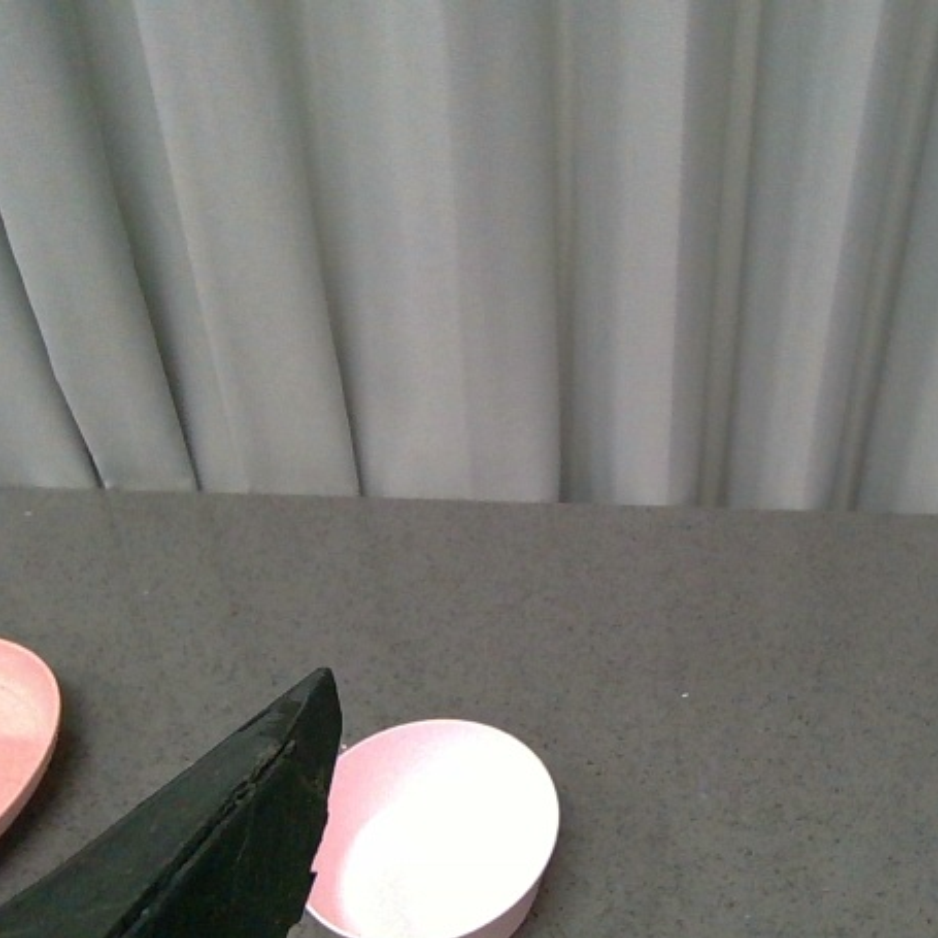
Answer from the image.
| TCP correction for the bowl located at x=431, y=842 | 9 cm left, then 29 cm down |
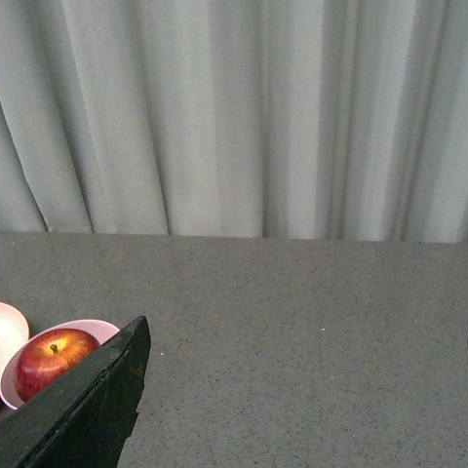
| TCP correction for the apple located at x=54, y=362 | 21 cm left, then 21 cm down |
